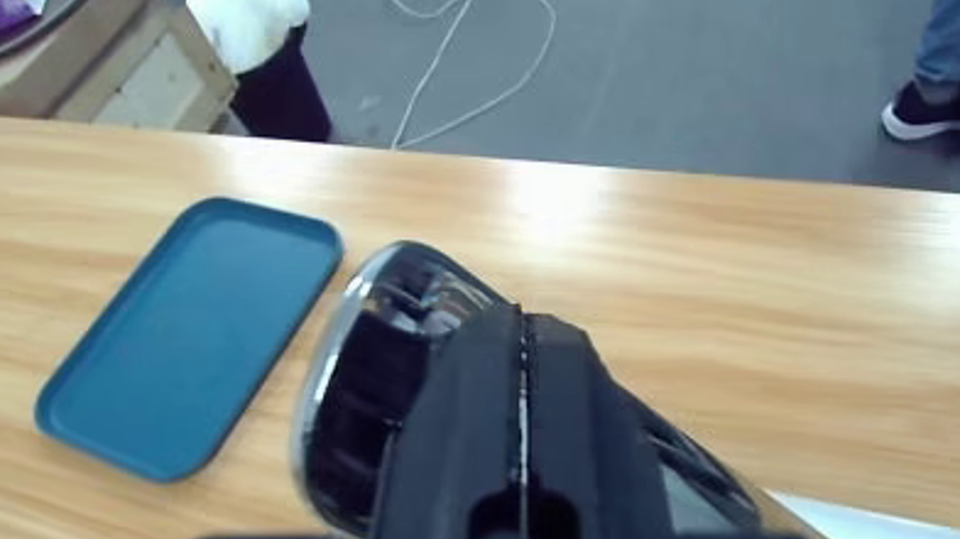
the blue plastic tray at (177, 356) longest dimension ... 23.3 cm
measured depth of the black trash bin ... 163.0 cm
